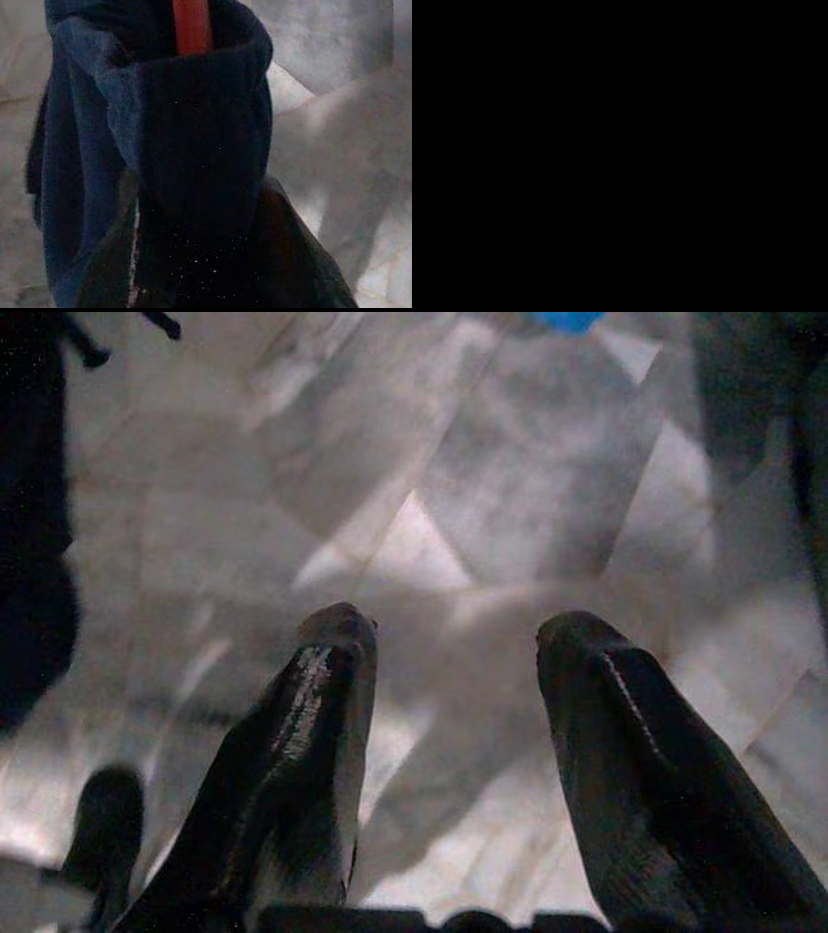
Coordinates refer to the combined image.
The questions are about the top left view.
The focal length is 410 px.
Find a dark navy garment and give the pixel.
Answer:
(169, 136)

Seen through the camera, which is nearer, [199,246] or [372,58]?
[199,246]

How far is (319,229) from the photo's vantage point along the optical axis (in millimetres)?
735

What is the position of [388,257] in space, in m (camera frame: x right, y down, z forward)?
(0.328, 0.188, 0.762)

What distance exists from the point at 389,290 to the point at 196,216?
2.607ft

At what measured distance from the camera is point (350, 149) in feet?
2.61

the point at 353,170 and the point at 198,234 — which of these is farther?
the point at 353,170

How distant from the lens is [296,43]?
816 mm

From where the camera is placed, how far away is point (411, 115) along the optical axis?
0.85m

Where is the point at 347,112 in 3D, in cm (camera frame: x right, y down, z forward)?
(27.3, -8.1, 81.4)

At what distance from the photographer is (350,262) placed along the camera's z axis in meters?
0.74

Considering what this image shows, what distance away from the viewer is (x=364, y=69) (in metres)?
0.85

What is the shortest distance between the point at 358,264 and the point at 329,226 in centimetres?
8.4

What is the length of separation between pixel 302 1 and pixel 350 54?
0.14m

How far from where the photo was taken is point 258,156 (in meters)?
0.06

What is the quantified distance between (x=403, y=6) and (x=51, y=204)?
96.7 cm

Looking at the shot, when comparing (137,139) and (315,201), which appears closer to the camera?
(137,139)

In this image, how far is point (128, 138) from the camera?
0.06 metres
